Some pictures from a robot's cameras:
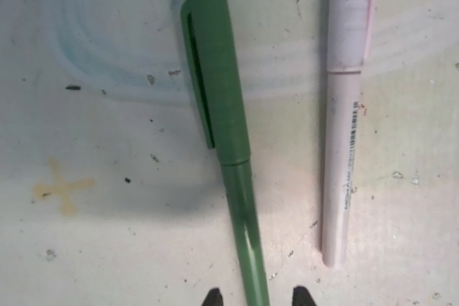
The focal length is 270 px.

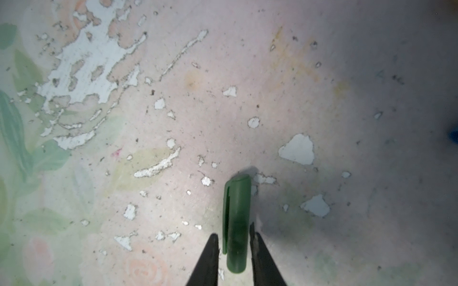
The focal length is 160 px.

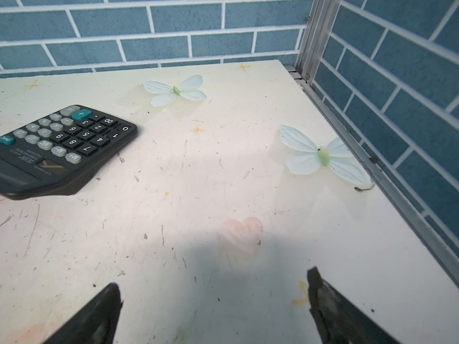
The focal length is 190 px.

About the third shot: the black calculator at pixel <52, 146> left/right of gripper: Left
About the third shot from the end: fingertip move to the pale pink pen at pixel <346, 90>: Right by 4 centimeters, up by 6 centimeters, forward by 4 centimeters
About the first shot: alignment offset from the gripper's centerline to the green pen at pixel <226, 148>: Left by 1 centimeter, up by 4 centimeters
